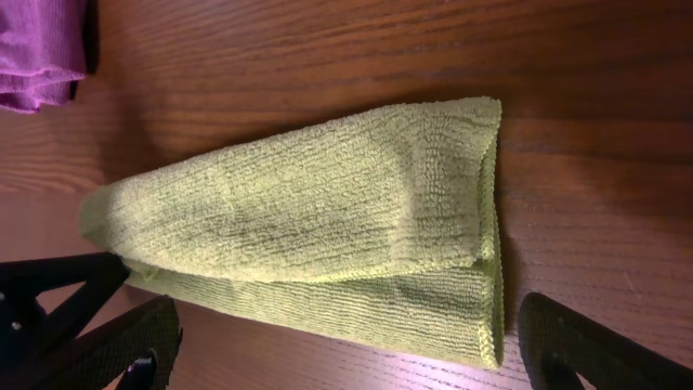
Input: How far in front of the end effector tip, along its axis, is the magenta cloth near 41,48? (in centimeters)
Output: About 25.1 cm.
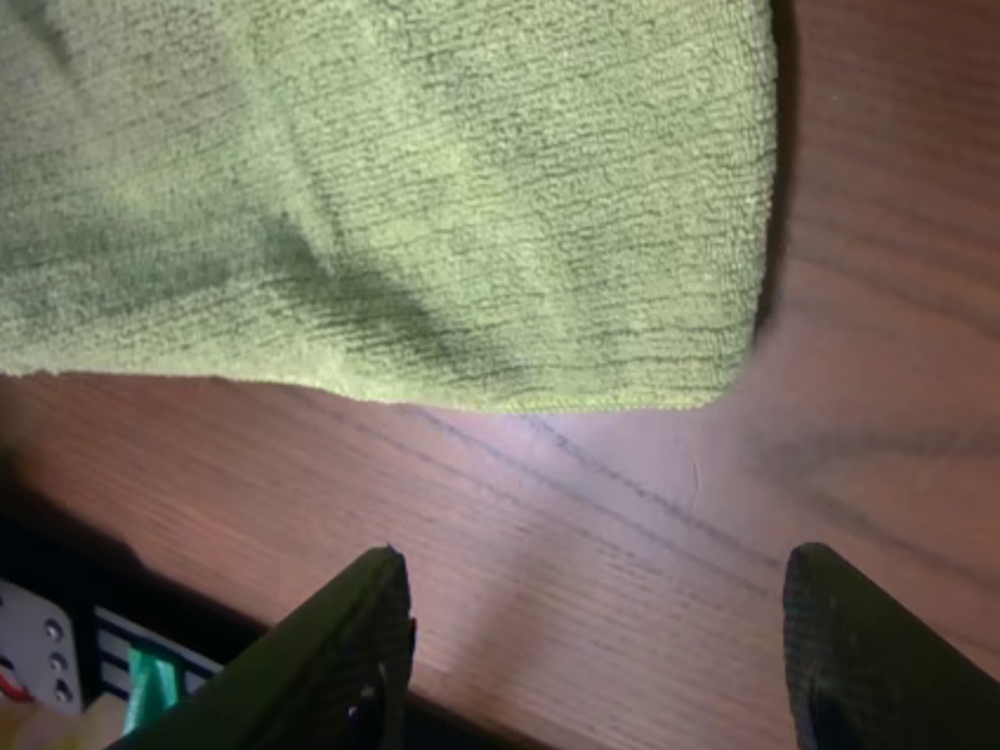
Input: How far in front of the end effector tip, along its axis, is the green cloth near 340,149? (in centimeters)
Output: About 14.2 cm.
